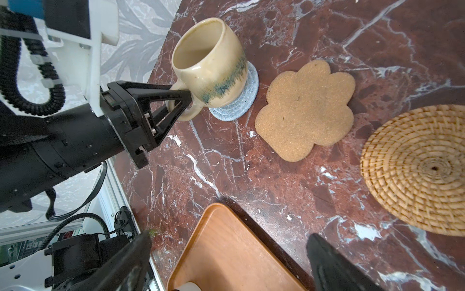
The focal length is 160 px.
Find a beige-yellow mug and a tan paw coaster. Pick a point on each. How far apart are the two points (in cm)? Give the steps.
Beige-yellow mug: at (209, 61), depth ≈ 19.1 cm
Tan paw coaster: at (306, 116), depth ≈ 21.3 cm
Offset in the image plane ≈ 13.6 cm
Depth offset = 21.3 - 19.1 = 2.2 cm
Distance = √(offset in the image plane² + depth offset²) = √(13.6² + 2.2²) = 13.8 cm
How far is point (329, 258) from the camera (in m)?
0.07
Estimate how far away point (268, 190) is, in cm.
23.7
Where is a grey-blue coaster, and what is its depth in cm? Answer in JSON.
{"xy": [231, 111], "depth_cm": 28.1}
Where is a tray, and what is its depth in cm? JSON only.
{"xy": [226, 261], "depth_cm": 25.8}
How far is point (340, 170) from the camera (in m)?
0.19
